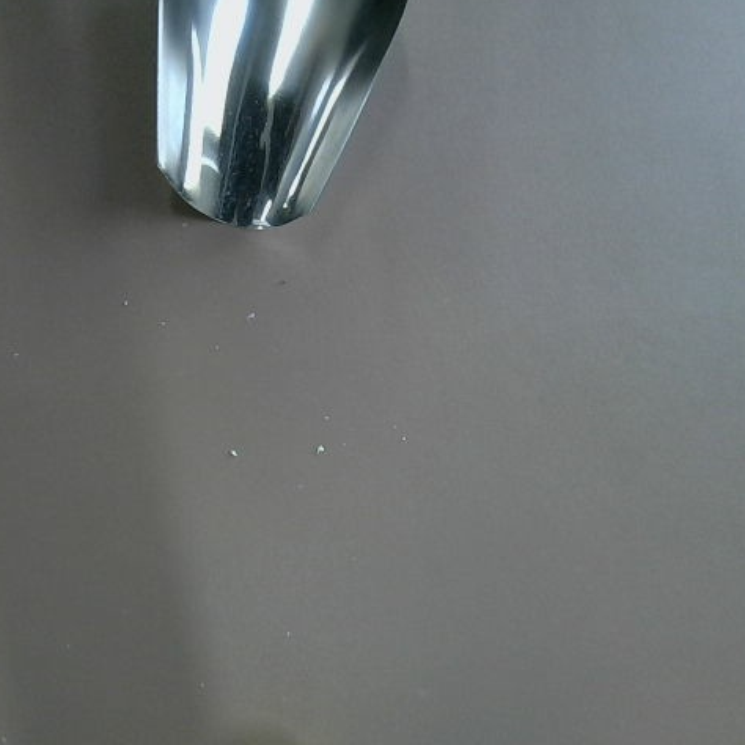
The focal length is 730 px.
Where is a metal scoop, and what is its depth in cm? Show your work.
Position in the image: (267, 73)
Endpoints: (159, 109), (360, 109)
Apparent span = 360 - 159 = 201 px
True span ~ 8.2 cm
Distance = focal length * true span / apparent span = 730 * 8.2 / 201 = 29.8 cm
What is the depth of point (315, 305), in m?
0.328
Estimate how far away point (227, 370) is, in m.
0.329
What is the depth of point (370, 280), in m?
0.327
